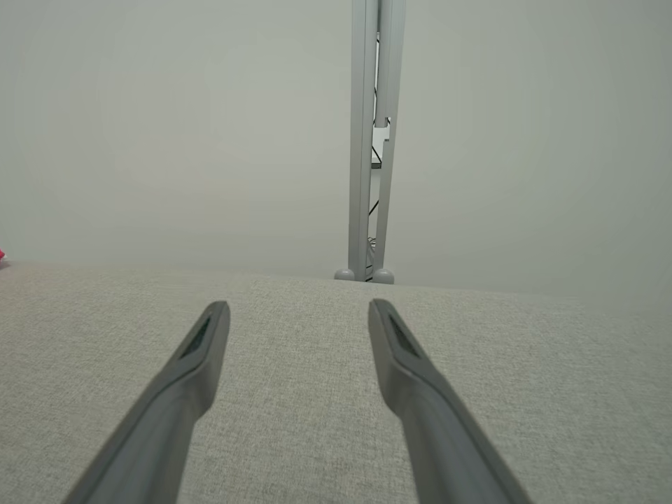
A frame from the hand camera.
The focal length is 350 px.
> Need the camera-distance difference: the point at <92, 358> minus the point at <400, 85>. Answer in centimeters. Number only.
-29.7
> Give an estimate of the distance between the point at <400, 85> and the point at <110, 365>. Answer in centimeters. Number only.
51.0
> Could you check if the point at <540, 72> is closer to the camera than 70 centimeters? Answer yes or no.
Yes
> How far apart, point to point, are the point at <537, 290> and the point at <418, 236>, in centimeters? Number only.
22.4
